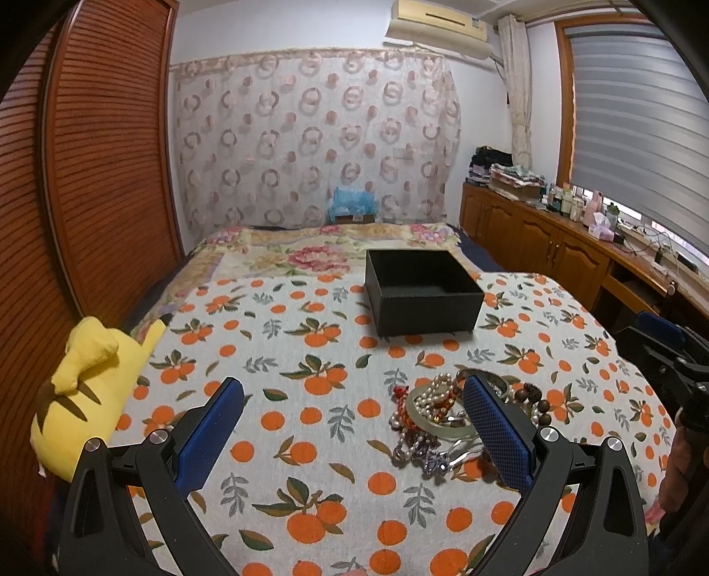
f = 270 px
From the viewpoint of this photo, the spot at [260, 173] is 73.2 in away.
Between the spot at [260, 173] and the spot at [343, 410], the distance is 82.1 in.
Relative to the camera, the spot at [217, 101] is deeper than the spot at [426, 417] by 49.6 in.
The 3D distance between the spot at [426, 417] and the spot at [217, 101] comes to 91.6 in.
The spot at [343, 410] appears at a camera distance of 9.2 in.
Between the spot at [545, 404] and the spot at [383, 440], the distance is 6.2 in.
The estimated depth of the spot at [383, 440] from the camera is 8.2 in.
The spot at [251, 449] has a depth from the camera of 7.6 in.
